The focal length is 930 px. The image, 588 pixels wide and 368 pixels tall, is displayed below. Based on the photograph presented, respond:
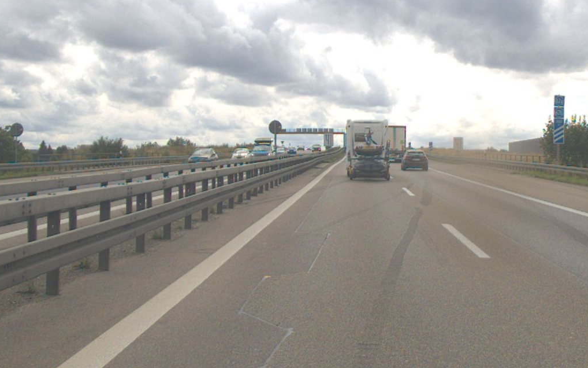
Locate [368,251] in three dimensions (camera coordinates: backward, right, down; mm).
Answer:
(-13945, 1109, 958)

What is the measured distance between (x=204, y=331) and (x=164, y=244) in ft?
23.6

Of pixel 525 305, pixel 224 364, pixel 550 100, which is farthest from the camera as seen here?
pixel 550 100

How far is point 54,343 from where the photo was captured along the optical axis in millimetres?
7524

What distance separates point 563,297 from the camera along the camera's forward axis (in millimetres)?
9548

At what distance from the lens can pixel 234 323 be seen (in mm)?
8232

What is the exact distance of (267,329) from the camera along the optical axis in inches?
312

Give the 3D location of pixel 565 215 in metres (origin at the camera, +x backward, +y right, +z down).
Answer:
(-21.50, 6.36, 0.72)

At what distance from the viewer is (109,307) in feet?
30.1

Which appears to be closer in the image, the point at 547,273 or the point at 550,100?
the point at 547,273

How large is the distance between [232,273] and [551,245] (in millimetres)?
6026

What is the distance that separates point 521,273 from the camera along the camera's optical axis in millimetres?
11394

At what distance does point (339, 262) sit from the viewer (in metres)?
12.5

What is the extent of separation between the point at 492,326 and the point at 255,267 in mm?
4724

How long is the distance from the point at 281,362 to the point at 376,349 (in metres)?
0.78

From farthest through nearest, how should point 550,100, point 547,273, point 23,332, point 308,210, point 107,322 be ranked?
point 550,100, point 308,210, point 547,273, point 107,322, point 23,332

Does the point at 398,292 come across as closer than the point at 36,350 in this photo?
No

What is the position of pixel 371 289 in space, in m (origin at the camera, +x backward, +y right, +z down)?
(-10.06, 0.84, 1.08)

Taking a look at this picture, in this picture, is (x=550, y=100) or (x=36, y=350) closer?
(x=36, y=350)

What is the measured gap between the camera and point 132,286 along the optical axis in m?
10.4

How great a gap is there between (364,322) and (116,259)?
5.70 metres

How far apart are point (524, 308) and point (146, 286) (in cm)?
423

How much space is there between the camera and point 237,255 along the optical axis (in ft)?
44.2
